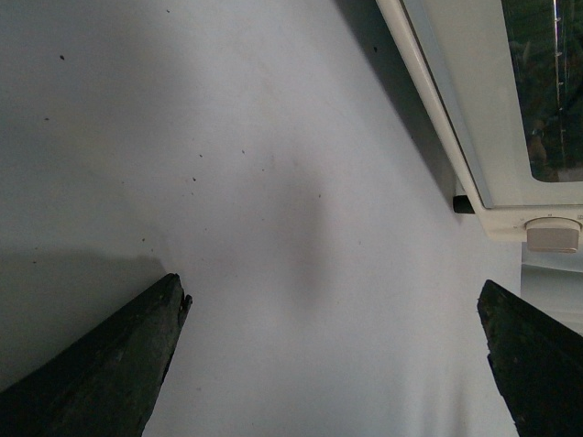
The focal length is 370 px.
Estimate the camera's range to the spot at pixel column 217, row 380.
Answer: 4.5 inches
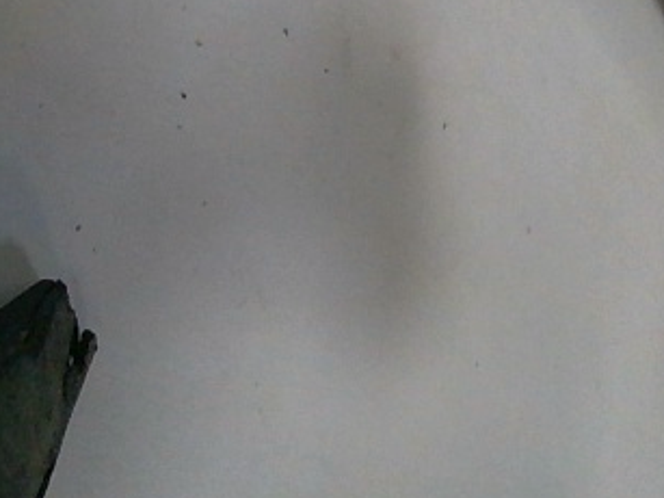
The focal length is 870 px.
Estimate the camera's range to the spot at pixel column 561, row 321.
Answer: 8.7 inches
